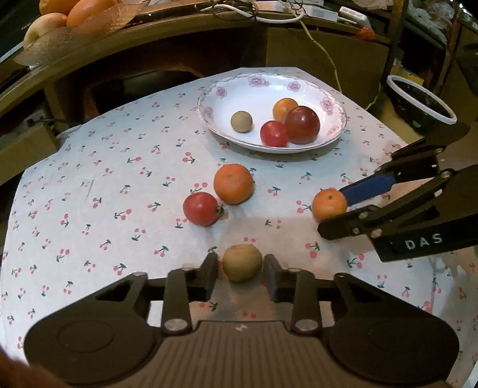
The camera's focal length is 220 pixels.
**Question:** Scanning upward from the bottom edge of the image, which of the small tan fruit at x=242, y=262 or the bigger orange at x=233, y=184 do you hit first?
**Answer:** the small tan fruit

**Question:** When a scanner sweeps this picture from top to bottom, does it reach the bigger orange at x=233, y=184 later than the small tan fruit at x=242, y=262?
**Answer:** no

